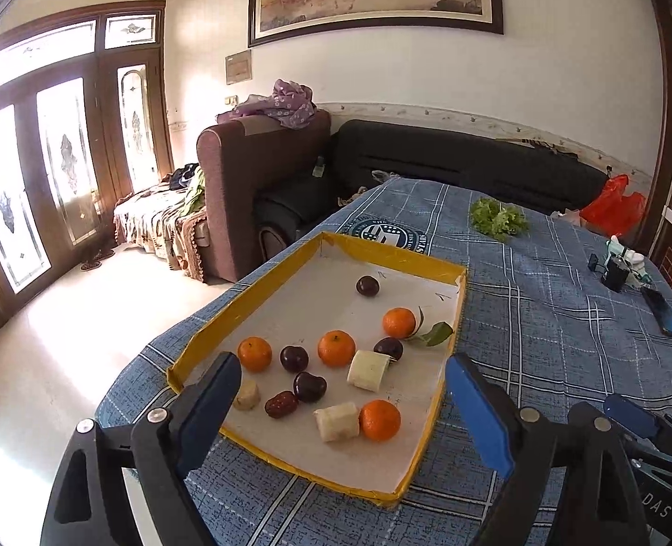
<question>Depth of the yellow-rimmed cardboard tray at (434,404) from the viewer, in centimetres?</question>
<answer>20.5 centimetres</answer>
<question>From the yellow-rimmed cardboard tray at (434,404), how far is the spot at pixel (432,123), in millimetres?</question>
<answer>1811 millimetres</answer>
